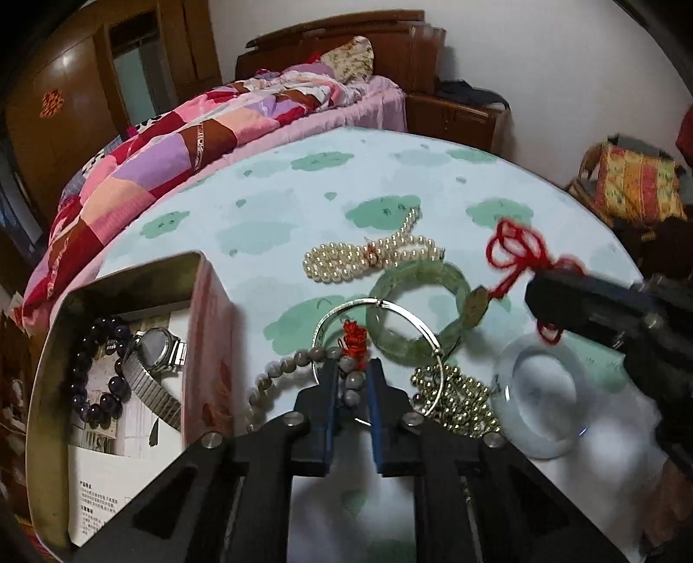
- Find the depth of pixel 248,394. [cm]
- The camera is 12.9 cm from pixel 248,394.
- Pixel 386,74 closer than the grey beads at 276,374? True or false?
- false
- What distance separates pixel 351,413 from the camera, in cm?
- Looks like 11.8 cm.
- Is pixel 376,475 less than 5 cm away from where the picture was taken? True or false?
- false
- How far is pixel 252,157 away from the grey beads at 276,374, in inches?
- Roughly 11.7 in.
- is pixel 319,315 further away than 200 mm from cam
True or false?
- false
